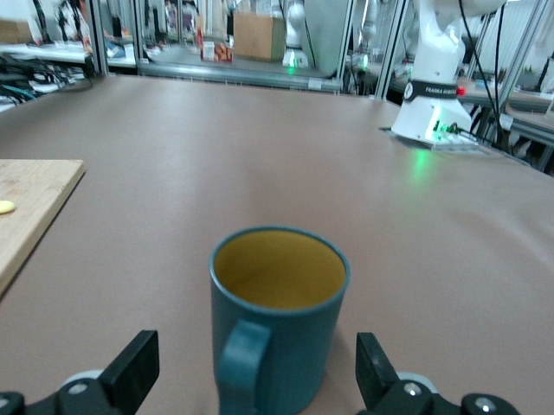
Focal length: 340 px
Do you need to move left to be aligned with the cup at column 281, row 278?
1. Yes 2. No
2
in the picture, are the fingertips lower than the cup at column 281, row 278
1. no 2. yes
2
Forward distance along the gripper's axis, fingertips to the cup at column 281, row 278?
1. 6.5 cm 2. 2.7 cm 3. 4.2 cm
1
